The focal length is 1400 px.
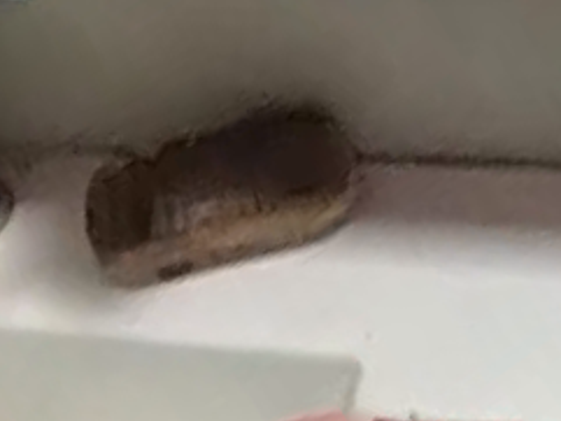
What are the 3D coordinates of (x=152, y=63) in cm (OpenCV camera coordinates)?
(-6.2, -7.1, 67.5)

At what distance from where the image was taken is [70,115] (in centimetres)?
68.9

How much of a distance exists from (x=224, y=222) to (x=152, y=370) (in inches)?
2.99

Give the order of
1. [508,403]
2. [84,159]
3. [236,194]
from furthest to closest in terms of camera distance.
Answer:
[84,159], [236,194], [508,403]

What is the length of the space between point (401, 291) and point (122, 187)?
13.6 centimetres

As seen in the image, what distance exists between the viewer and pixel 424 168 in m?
0.65

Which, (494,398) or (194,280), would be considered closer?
(494,398)

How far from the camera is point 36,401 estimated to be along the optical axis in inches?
27.25

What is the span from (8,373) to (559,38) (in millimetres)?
307

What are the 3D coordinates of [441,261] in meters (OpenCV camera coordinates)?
(0.070, 0.022, 0.616)

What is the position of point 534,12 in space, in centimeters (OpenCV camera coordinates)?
(10.9, -8.5, 60.9)

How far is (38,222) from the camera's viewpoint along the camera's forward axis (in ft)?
2.28

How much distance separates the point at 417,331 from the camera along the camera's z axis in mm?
601

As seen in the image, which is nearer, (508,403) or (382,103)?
(508,403)

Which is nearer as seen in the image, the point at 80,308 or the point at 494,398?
the point at 494,398

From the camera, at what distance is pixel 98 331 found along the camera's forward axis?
640 millimetres

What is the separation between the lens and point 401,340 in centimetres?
60.1

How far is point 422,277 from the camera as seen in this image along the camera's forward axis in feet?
2.02

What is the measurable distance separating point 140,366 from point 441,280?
0.468 feet

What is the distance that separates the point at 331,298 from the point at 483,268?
0.07 meters

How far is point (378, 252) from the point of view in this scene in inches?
24.77

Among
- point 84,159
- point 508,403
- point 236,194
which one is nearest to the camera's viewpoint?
point 508,403

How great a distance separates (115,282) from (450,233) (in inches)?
6.17
